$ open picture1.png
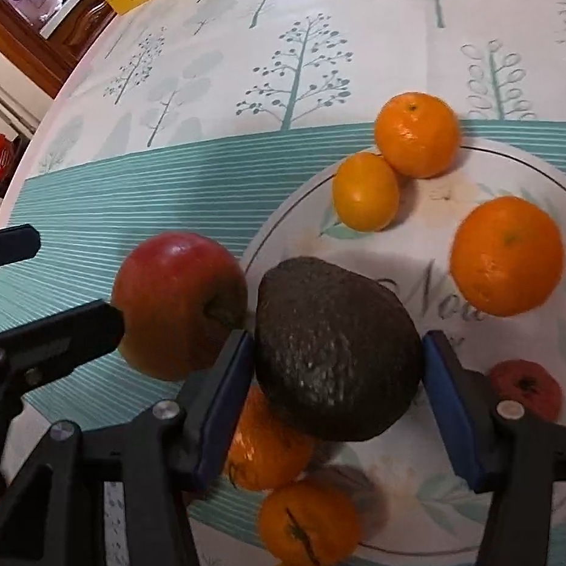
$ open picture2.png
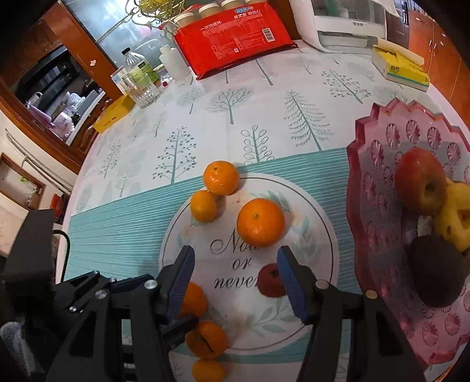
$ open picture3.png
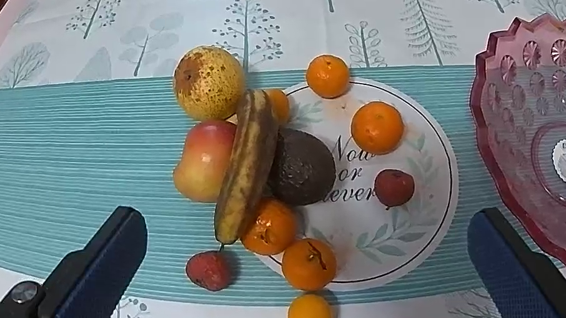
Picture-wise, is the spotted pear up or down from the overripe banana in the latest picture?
Up

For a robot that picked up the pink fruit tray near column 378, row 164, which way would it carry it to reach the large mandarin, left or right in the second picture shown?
Left

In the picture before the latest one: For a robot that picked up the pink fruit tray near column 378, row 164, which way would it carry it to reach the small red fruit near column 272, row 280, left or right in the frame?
Left

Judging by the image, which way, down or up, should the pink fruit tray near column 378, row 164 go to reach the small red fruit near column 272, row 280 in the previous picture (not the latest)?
Down

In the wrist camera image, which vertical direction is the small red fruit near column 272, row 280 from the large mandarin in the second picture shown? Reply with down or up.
Down

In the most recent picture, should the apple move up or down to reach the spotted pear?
Up

